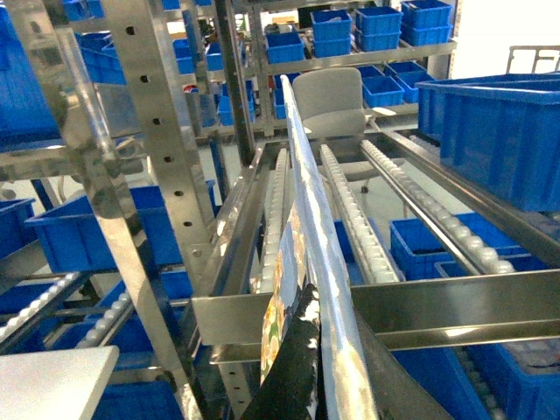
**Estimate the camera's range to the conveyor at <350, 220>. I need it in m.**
Approximately 0.664 meters.

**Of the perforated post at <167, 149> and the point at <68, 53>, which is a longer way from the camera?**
Probably the perforated post at <167, 149>.

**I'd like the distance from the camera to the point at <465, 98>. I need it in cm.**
About 67.3 centimeters.

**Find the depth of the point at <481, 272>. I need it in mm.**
495 millimeters or so.

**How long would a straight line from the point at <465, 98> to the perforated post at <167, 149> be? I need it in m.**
It's about 0.558 meters.

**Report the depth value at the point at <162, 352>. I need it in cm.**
The camera is 59.9 centimeters from the point at <162, 352>.

